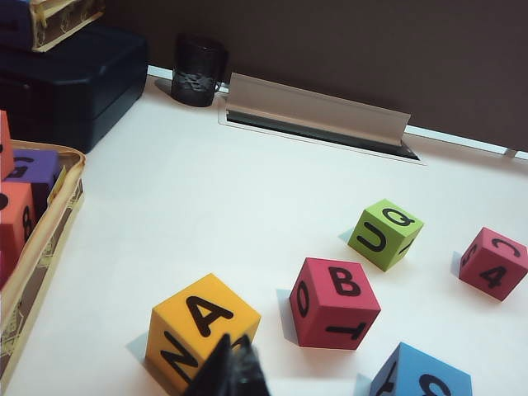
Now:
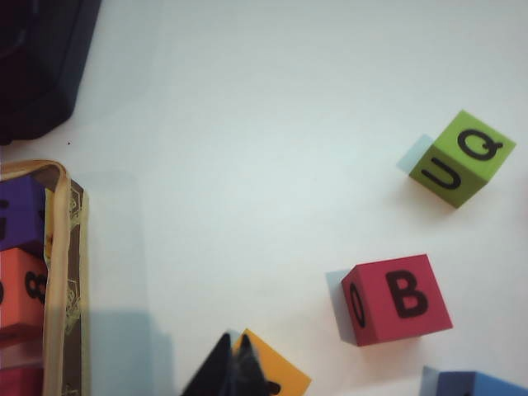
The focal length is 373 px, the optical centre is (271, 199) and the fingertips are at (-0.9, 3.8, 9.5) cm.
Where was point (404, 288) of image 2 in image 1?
[342, 278]
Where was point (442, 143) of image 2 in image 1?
[371, 211]
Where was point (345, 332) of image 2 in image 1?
[289, 334]
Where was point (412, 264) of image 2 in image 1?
[349, 266]
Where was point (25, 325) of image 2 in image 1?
[13, 236]
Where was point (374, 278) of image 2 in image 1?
[320, 268]
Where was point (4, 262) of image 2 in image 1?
[15, 187]
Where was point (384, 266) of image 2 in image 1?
[327, 263]
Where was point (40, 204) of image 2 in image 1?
[56, 172]
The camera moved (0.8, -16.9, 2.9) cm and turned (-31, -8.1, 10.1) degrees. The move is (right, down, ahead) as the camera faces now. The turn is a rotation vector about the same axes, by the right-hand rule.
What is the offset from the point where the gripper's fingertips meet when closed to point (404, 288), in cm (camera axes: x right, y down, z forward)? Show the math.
Match in image 1: (342, 278)
Lens distortion: small
Corrected for the turn = (342, 278) rotated by (31, 8.1, -10.1) degrees = (399, 49)
Disparity in y = 49 - 288 = -239 px
Pixels from centre = 49 - 199 = -150 px
Depth = (focal length · move down - pixels from centre · move ahead) / disparity = (373 · (-16.9) - (-150) · 2.9) / (-239) = (-6303.7 - (-435)) / (-239) = -5868.7 / (-239) = 24.6 cm
Right of the camera = (x - centre x) · depth / focal length = (404 - 271) · 24.6 / 373 = 8.8 cm
Down from the camera = (y - centre y) · depth / focal length = (288 - 199) · 24.6 / 373 = 5.9 cm
From the fingertips = (right, down, depth) - fingertips = (8.8, 5.9, 24.6) - (-0.9, 3.8, 9.5) = (9.7, 2.1, 15.1) cm
Between the fingers? no
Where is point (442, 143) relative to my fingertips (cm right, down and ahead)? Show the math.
Match in image 1: (371, 211)
Lens distortion: small
Corrected for the turn = (371, 211) rotated by (31, 8.1, -10.1) degrees = (433, -43)
Disparity in y = -43 - 143 = -186 px
Pixels from centre = -43 - 199 = -242 px
Depth = (focal length · move down - pixels from centre · move ahead) / disparity = (373 · (-16.9) - (-242) · 2.9) / (-186) = (-6303.7 - (-701.8)) / (-186) = -5601.9 / (-186) = 30.1 cm
Right of the camera ≈ 13.7 cm
Down from the camera ≈ -4.4 cm
From the fingertips = (right, down, depth) - fingertips = (13.7, -4.4, 30.1) - (-0.9, 3.8, 9.5) = (14.6, -8.2, 20.6) cm
Between the fingers? no
